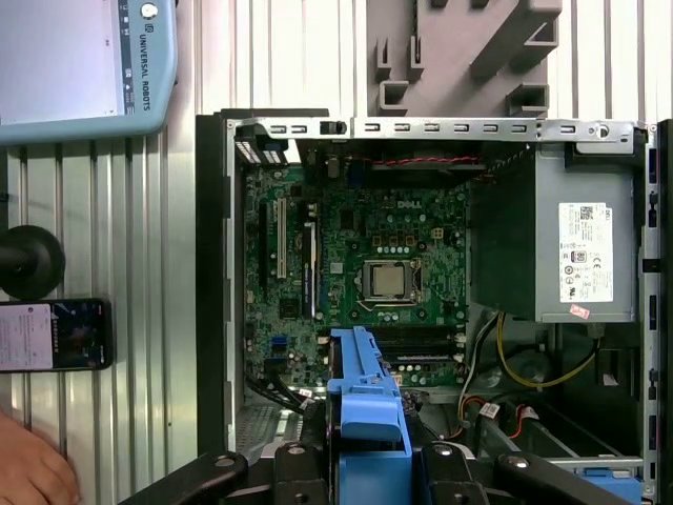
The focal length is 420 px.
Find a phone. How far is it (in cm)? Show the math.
Location: (47, 336)
Edge pixels: (54, 299), (57, 370)
Size in the image = √((57 - 54)² + (370 - 299)²) = 71 px
Actual size ≈ 7.8 cm
Depth = focal length × actual size / size in the image = 420 × 7.8 / 71 = 46.1 cm
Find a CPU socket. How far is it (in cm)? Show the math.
Location: (391, 281)
Edge pixels: (362, 281), (421, 281)
Size in the image = 421 - 362 = 59 px
Actual size ≈ 6.5 cm
Depth = focal length × actual size / size in the image = 420 × 6.5 / 59 = 46.3 cm
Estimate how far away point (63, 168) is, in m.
0.468
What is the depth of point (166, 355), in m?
0.471
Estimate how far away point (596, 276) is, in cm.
32.2
